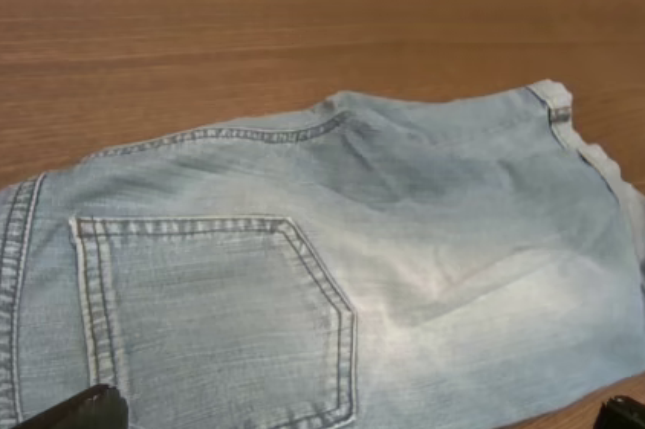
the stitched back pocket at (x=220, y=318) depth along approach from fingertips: 12.7 cm
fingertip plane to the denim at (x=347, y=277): 17.4 cm
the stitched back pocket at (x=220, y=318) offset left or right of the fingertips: left 6.8 cm
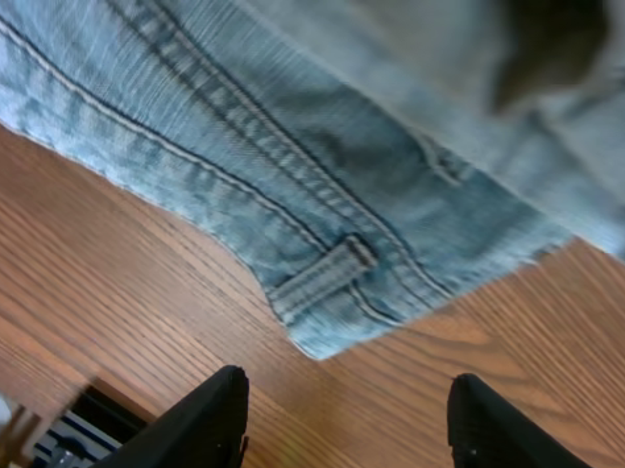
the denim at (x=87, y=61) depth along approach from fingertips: 10.2 cm
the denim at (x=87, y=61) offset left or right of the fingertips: left 9.9 cm
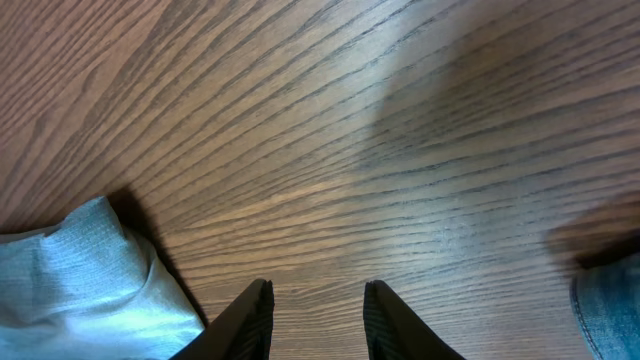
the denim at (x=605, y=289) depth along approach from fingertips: 3.4 cm
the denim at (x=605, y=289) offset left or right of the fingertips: right 12.3 cm
